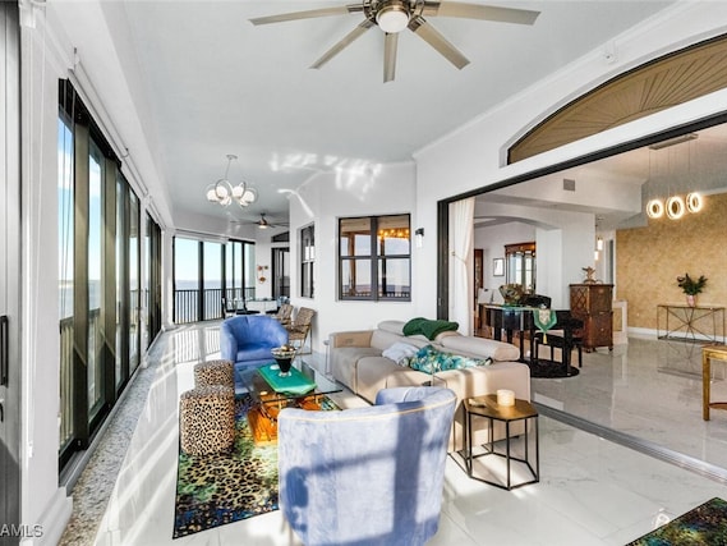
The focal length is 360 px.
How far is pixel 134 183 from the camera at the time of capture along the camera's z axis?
4705 mm

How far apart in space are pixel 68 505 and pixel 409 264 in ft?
16.4

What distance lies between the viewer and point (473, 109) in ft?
13.6

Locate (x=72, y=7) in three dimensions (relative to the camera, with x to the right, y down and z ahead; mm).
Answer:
(-1440, -1314, 1796)

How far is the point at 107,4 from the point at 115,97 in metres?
0.89

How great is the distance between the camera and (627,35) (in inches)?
110

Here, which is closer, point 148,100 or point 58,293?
point 58,293

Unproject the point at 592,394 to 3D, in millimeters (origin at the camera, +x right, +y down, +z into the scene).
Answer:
(2725, 1446, 4341)

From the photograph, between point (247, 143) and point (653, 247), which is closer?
point (247, 143)

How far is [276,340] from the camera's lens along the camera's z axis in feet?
16.2

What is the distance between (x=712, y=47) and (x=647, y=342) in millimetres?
7411

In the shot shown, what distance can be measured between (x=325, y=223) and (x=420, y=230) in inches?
78.5

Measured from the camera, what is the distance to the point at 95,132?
306cm

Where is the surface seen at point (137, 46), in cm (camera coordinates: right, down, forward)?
(-179, -179, 288)

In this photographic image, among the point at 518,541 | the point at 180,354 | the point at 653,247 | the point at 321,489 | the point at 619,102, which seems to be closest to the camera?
the point at 321,489

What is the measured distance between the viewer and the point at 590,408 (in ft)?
12.7

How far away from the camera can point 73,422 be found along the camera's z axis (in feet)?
8.93

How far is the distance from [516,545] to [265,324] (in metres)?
3.93

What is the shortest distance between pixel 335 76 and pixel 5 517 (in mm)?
3652

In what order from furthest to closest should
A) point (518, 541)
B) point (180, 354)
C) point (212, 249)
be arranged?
point (212, 249)
point (180, 354)
point (518, 541)

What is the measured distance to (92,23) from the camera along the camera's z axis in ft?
6.32

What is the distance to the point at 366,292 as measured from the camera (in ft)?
21.4

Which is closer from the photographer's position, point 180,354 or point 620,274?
point 180,354
